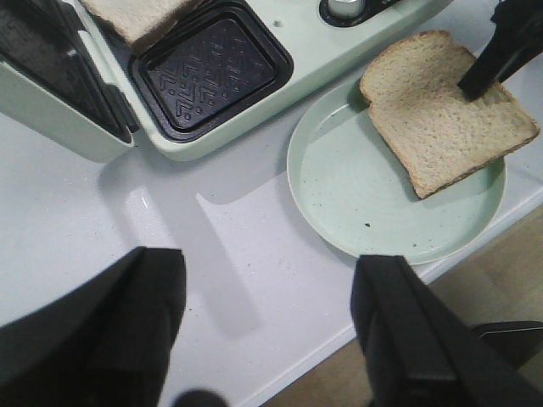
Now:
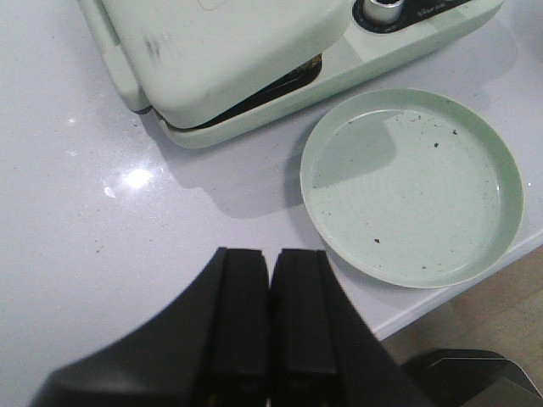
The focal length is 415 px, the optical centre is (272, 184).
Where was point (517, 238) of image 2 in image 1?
[506, 206]
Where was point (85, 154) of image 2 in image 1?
[95, 178]
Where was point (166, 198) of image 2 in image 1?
[170, 209]
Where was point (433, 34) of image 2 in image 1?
[399, 19]
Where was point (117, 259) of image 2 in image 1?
hidden
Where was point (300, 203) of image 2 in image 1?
[291, 198]
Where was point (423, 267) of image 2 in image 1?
[414, 245]
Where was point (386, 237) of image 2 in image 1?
[375, 221]
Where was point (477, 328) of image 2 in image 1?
[519, 299]
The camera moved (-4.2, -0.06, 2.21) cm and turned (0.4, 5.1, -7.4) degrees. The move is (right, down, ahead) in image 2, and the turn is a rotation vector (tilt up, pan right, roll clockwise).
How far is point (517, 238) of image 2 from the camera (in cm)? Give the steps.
Same point in image 1: (506, 206)
Lens distortion: small
Without the rotation = (506, 206) rotated by (-0.4, -5.1, 7.4) degrees = (455, 234)
Disparity in x = 455 - 517 = -62 px
Pixels from centre = 455 - 272 = 183 px
Depth = (focal length × move right - pixels from centre × move ahead) / disparity = (415 × (-4.2) - 183 × 2.21) / (-62) = (-1743 - 404.43) / (-62) = -2147.43 / (-62) = 34.6 cm
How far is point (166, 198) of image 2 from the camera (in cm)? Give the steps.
Same point in image 1: (170, 209)
Lens distortion: small
Without the rotation = (170, 209) rotated by (-0.4, -5.1, 7.4) degrees = (127, 196)
Disparity in x = 127 - 166 = -39 px
Pixels from centre = 127 - 272 = -145 px
Depth = (focal length × move right - pixels from centre × move ahead) / disparity = (415 × (-4.2) - (-145) × 2.21) / (-39) = (-1743 - (-320.45)) / (-39) = -1422.55 / (-39) = 36.5 cm
